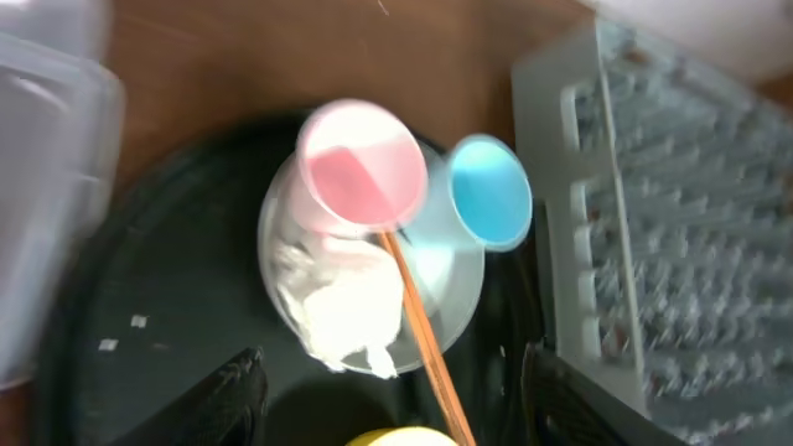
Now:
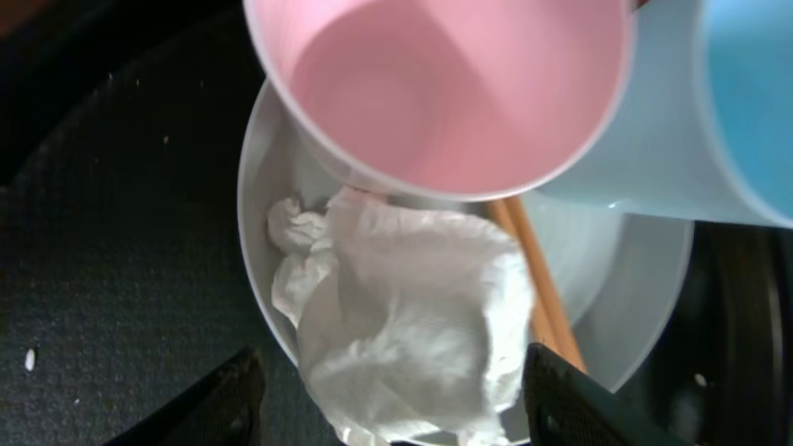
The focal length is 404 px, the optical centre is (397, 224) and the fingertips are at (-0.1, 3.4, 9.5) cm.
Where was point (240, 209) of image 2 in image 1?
[262, 244]
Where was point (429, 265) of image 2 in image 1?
[352, 265]
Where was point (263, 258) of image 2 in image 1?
[270, 268]
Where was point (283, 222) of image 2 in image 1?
[279, 252]
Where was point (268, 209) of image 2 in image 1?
[272, 245]
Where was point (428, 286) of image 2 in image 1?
[355, 271]
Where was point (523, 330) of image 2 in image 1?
[400, 305]
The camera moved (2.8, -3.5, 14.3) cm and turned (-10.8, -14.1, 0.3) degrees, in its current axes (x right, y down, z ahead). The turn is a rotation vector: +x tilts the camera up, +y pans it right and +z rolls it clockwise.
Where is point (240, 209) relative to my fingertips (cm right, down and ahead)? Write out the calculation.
Same point in image 1: (262, 244)
Lens distortion: small
Corrected for the turn = (262, 244) rotated by (10.8, 14.1, -0.3) degrees = (366, 168)
Parallax in x = 366 - 240 = 126 px
Pixels from centre = 366 - 397 = -31 px
Depth = (focal length * move right - pixels from centre * move ahead) / parallax = (404 * 2.8 - (-31) * 14.3) / 126 = (1131.2 - (-443.3)) / 126 = 1574.5 / 126 = 12.5 cm
Right of the camera = (x - centre x) * depth / focal length = (240 - 397) * 12.5 / 404 = -4.9 cm
Down from the camera = (y - centre y) * depth / focal length = (209 - 224) * 12.5 / 404 = -0.5 cm
Offset = (right, down, depth) - fingertips = (-4.9, -0.5, 12.5) - (-0.1, 3.4, 9.5) = (-4.8, -3.9, 3.0) cm
Between the fingers? no
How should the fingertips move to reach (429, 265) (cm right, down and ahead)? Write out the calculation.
Same point in image 1: (352, 265)
Lens distortion: small
Corrected for the turn = (352, 265) rotated by (10.8, 14.1, -0.3) degrees = (452, 188)
Parallax in y = 188 - 265 = -77 px
Pixels from centre = 188 - 224 = -36 px
Depth = (focal length * move down - pixels from centre * move ahead) / parallax = (404 * (-3.5) - (-36) * 14.3) / (-77) = (-1414 - (-514.8)) / (-77) = -899.2 / (-77) = 11.7 cm
Right of the camera = (x - centre x) * depth / focal length = (429 - 397) * 11.7 / 404 = 0.9 cm
Down from the camera = (y - centre y) * depth / focal length = (265 - 224) * 11.7 / 404 = 1.2 cm
Offset = (right, down, depth) - fingertips = (0.9, 1.2, 11.7) - (-0.1, 3.4, 9.5) = (1.0, -2.2, 2.2) cm
Between the fingers? no
